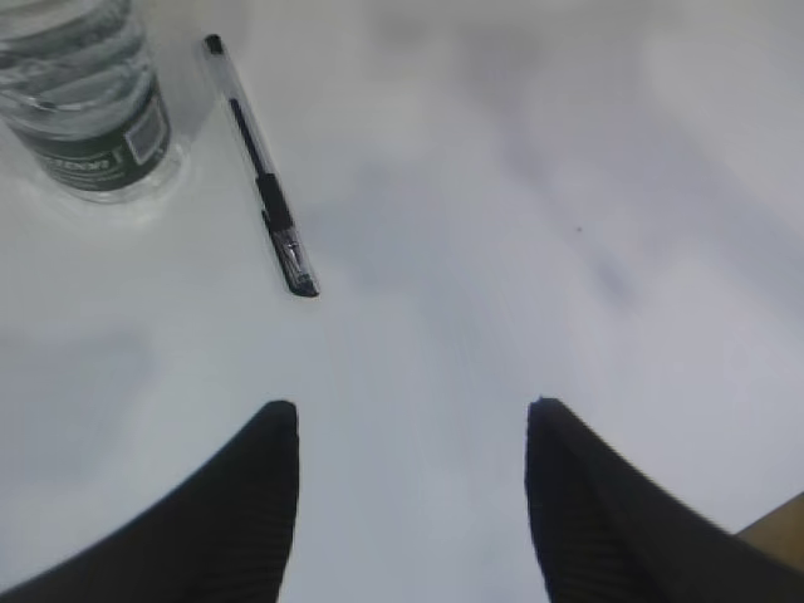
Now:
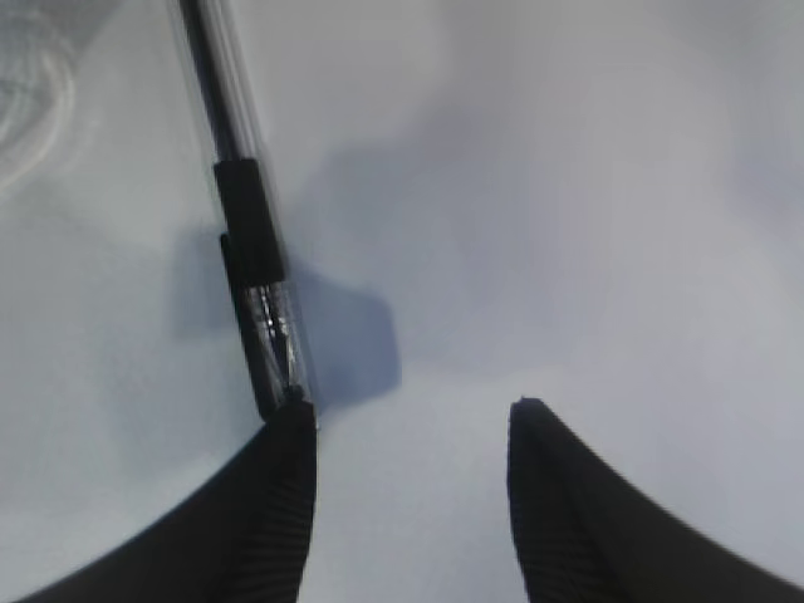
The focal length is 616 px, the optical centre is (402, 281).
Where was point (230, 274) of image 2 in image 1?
[268, 227]
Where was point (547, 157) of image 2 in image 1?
[410, 161]
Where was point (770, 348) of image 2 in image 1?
[544, 239]
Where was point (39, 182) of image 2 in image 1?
[178, 197]
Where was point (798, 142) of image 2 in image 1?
[534, 141]
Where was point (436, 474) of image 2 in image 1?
[381, 315]
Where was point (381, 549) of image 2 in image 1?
[359, 354]
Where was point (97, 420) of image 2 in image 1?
[214, 300]
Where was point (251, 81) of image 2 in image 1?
[267, 144]
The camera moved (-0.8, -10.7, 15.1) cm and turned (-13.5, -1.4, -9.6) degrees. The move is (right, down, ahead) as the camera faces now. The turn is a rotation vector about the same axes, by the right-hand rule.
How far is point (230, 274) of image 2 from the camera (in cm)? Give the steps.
Match in image 1: (268, 227)
Lens distortion: small
With the camera's turn undone = (268, 227) rotated by (13.5, 1.4, 9.6) degrees = (301, 54)
Shift in y = 54 − 274 = -220 px
Pixels from centre = 54 − 281 = -227 px
Depth = (focal length × move down − pixels from centre × move ahead) / shift = (616 × (-10.7) − (-227) × 15.1) / (-220) = (-6591.2 − (-3427.7)) / (-220) = -3163.5 / (-220) = 14.4 cm
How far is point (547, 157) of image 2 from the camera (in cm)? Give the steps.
Match in image 1: (410, 161)
Lens distortion: small
With the camera's turn undone = (410, 161) rotated by (13.5, 1.4, 9.6) degrees = (461, 5)
Shift in y = 5 − 157 = -152 px
Pixels from centre = 5 − 281 = -276 px
Depth = (focal length × move down − pixels from centre × move ahead) / shift = (616 × (-10.7) − (-276) × 15.1) / (-152) = (-6591.2 − (-4167.6)) / (-152) = -2423.6 / (-152) = 15.9 cm
